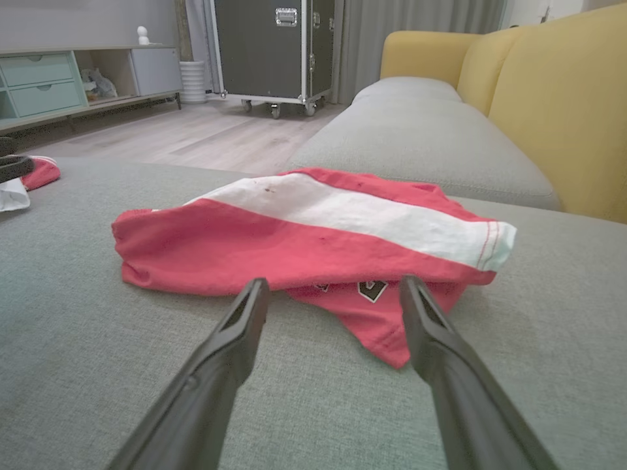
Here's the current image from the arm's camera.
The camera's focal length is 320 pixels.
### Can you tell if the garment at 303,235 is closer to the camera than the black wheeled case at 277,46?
yes

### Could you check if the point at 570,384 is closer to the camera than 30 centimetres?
yes

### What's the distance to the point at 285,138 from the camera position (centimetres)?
220.7 centimetres

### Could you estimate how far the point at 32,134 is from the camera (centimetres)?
217.9 centimetres

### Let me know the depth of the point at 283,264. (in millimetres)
216 millimetres

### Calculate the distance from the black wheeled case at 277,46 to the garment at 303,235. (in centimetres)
265.5 centimetres

